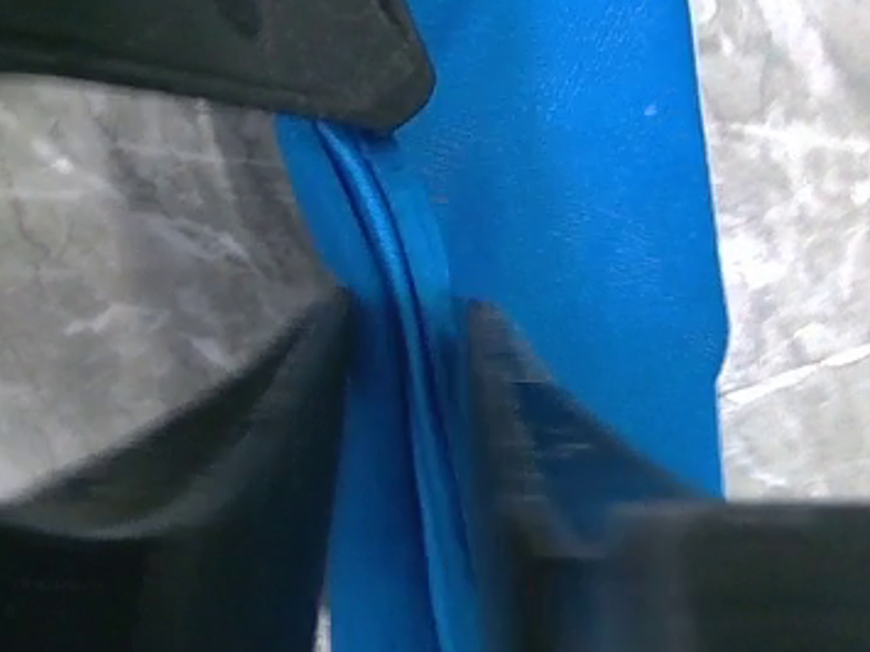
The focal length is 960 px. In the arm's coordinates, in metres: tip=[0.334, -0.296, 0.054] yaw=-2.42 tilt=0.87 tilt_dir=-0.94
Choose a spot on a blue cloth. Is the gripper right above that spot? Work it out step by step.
Blue cloth: at (542, 192)
Spot straight below the gripper: (405, 320)
Offset right in the image ≈ 0.026 m
Offset up in the image ≈ 0.021 m
Image right, in the arm's axes = (cos(yaw), sin(yaw)) = (cos(-2.42), sin(-2.42)) = (-0.751, -0.661)
Image up, in the arm's axes = (-sin(yaw), cos(yaw)) = (0.661, -0.751)
Move = offset right × image right + offset up × image up = 0.026 × (-0.751, -0.661) + 0.021 × (0.661, -0.751) = (-0.006, -0.033) m
Target = tip + move = (0.334, -0.296) + (-0.006, -0.033) = (0.328, -0.329) m
Distance to move = √((-0.006)² + (-0.033)²) = 0.034 m
Lined up (within 0.02 m)? 0.034 ≥ 0.02, so no
